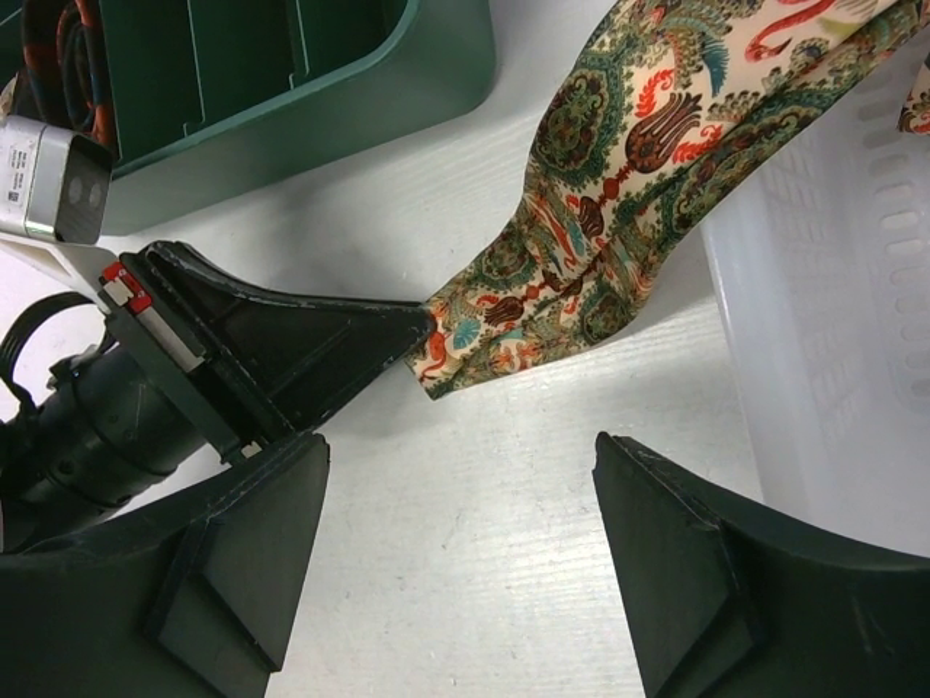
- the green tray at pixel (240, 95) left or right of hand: Left
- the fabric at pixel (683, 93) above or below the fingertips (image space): Above
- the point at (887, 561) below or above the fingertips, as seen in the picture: Below
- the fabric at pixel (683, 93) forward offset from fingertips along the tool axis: 3.6 cm
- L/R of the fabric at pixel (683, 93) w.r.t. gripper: Right
